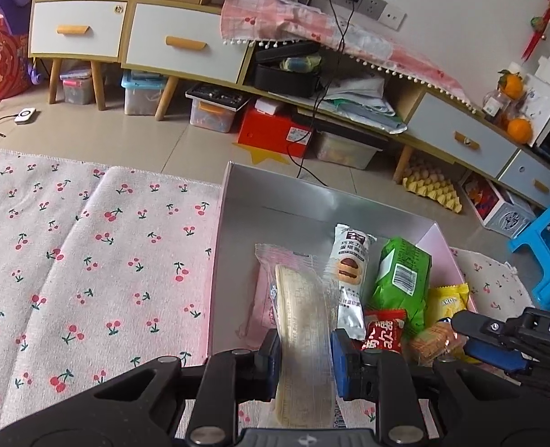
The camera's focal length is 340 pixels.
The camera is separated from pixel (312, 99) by 37.8 inches.
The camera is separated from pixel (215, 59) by 34.7 inches.
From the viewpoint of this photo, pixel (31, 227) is 9.6 inches away.
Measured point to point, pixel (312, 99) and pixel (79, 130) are 28.6 inches apart.
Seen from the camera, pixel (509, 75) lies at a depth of 37.1 inches.
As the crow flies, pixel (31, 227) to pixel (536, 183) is 61.1 inches.
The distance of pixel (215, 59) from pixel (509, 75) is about 40.6 inches.
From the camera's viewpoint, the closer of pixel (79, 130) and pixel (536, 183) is pixel (79, 130).
